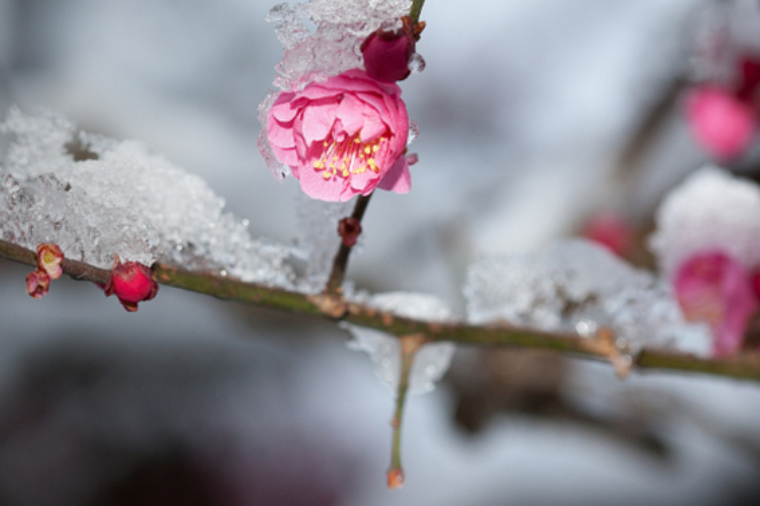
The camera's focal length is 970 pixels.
[request] Length of the flower stem at (x=402, y=402) (longest side)?
[reply] Approximately 2.5cm
